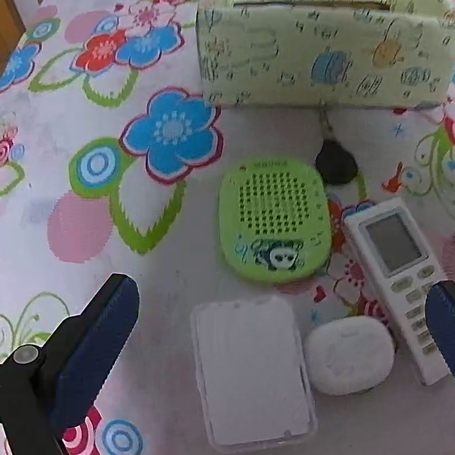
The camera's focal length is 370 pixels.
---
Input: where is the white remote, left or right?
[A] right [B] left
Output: A
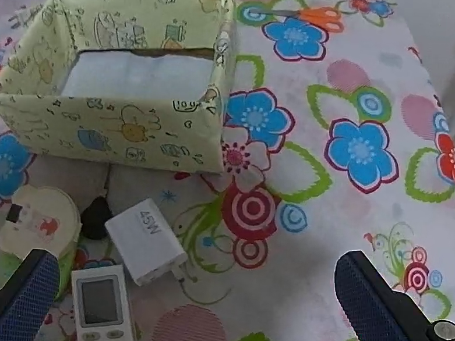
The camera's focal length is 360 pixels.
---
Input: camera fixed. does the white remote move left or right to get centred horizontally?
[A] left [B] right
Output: B
